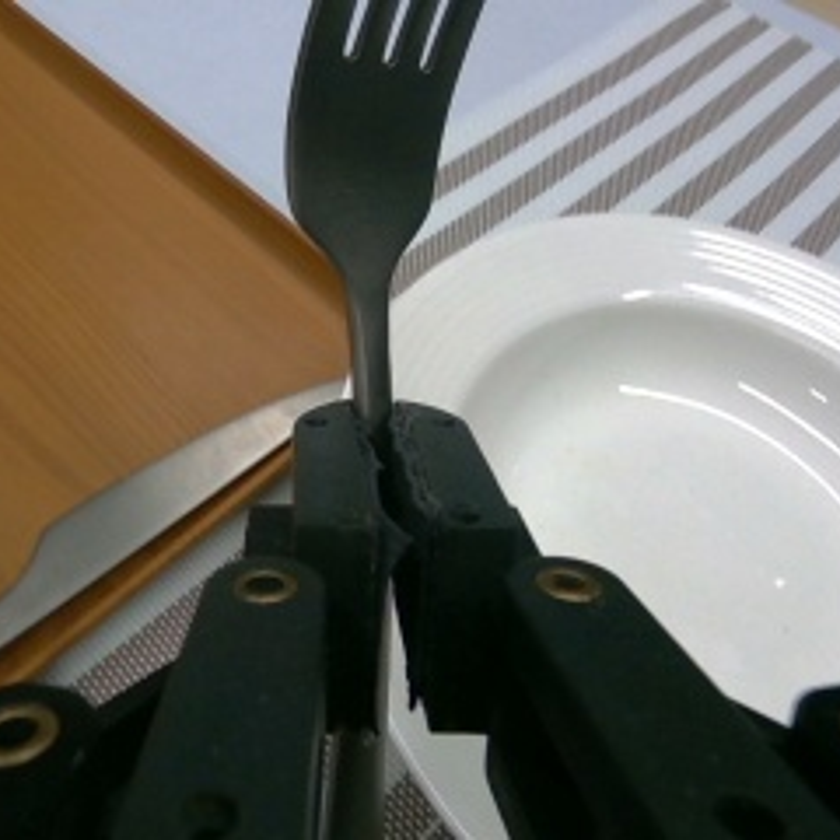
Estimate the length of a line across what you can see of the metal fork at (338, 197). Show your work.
Real size ~ 1.9 cm
Edge pixels: (287, 186), (420, 216)
Apparent size = sqrt((420 - 287)**2 + (216 - 186)**2) = 136 px
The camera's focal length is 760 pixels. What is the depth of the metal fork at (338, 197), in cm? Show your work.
Distance = focal length * real size / apparent size = 760 * 1.9 / 136 = 10.6 cm
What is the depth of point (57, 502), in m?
0.20
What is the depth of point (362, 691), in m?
0.08
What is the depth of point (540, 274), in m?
0.22
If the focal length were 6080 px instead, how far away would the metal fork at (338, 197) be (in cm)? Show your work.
Distance = focal length * real size / apparent size = 6080 * 1.9 / 136 = 84.9 cm
